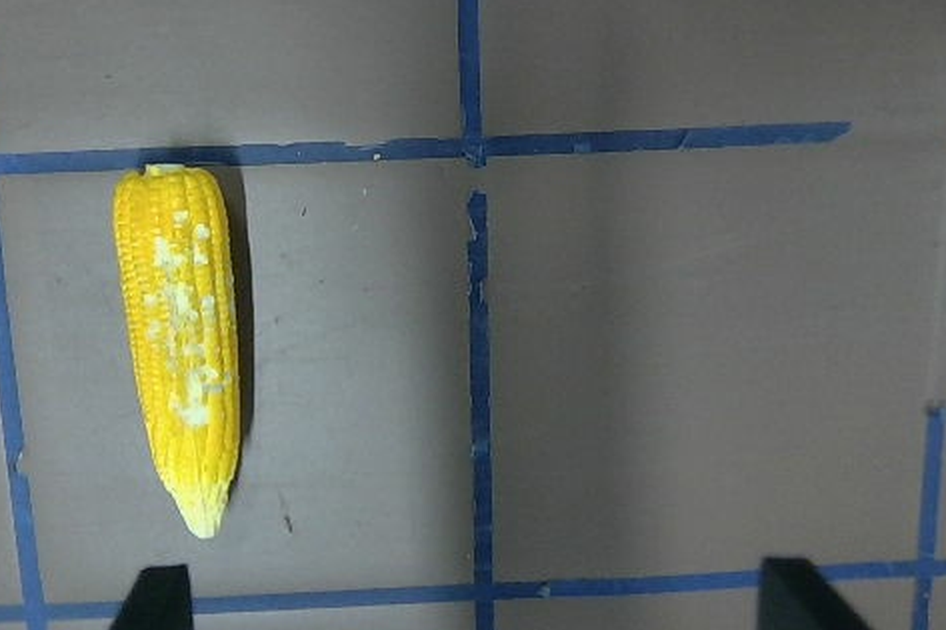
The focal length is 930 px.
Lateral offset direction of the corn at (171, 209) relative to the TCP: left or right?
left
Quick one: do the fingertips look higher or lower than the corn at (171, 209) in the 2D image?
lower
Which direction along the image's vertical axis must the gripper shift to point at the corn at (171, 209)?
up
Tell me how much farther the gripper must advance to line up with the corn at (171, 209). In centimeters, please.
25.3
